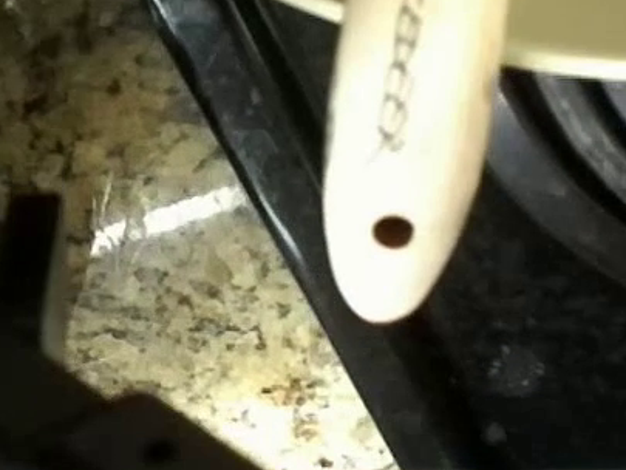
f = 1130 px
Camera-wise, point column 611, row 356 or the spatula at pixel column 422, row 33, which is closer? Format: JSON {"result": "spatula at pixel column 422, row 33"}
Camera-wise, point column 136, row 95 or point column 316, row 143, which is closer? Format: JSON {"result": "point column 316, row 143"}
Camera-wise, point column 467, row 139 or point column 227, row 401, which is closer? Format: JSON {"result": "point column 467, row 139"}
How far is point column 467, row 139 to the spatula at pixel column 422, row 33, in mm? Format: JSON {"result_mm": 16}
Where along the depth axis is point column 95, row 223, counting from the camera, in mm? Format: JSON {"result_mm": 344}
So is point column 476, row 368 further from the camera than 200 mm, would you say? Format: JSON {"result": true}
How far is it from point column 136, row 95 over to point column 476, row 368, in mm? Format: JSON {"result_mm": 118}
